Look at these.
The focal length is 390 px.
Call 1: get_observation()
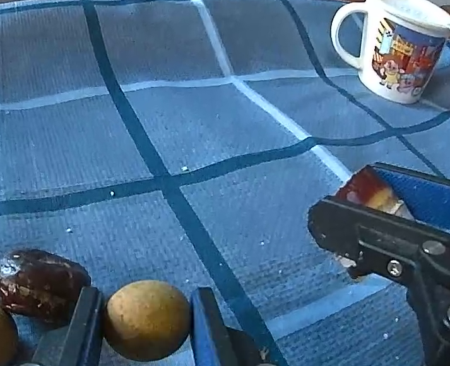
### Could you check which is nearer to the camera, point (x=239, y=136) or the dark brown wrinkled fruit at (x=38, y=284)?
the dark brown wrinkled fruit at (x=38, y=284)

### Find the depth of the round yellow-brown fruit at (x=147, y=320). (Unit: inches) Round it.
4 inches

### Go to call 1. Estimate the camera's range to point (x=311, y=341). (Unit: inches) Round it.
6 inches

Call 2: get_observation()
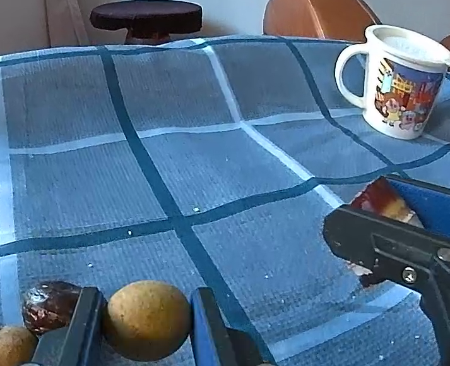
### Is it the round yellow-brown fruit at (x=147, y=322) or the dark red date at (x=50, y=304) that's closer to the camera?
the round yellow-brown fruit

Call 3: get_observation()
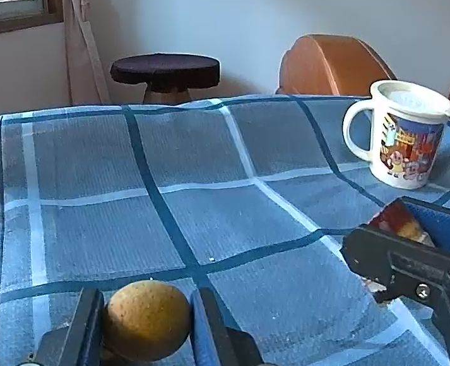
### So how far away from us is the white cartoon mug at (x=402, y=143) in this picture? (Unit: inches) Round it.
15 inches

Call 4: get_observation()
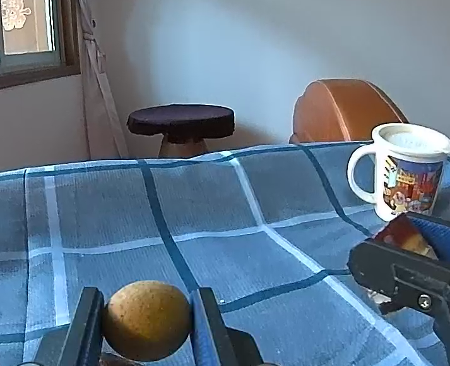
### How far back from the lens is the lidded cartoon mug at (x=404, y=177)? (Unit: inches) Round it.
16 inches

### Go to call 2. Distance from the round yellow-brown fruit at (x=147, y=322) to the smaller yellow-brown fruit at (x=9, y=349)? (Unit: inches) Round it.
3 inches

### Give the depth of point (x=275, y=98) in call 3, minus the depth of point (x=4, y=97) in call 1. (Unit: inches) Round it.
8 inches

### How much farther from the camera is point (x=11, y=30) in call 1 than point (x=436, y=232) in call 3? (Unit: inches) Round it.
5 inches

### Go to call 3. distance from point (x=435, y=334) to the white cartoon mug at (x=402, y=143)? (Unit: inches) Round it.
9 inches

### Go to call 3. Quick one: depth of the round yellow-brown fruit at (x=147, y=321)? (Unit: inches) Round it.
4 inches

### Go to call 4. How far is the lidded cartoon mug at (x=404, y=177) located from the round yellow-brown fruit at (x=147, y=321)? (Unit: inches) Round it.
14 inches

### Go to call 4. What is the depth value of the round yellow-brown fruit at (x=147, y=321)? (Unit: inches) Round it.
4 inches

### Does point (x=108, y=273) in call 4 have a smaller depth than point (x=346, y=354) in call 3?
no

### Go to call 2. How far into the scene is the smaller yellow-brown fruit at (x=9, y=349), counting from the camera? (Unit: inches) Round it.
5 inches

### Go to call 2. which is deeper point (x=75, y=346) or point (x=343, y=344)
point (x=343, y=344)

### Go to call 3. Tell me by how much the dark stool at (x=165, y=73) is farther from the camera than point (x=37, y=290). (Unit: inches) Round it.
70 inches

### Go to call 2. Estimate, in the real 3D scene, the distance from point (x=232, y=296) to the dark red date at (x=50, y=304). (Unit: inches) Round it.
4 inches

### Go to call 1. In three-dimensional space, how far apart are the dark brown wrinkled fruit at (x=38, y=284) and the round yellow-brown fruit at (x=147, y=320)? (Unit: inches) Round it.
2 inches

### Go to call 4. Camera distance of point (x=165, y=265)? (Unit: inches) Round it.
13 inches

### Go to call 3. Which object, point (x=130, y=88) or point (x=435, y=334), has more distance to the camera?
point (x=130, y=88)

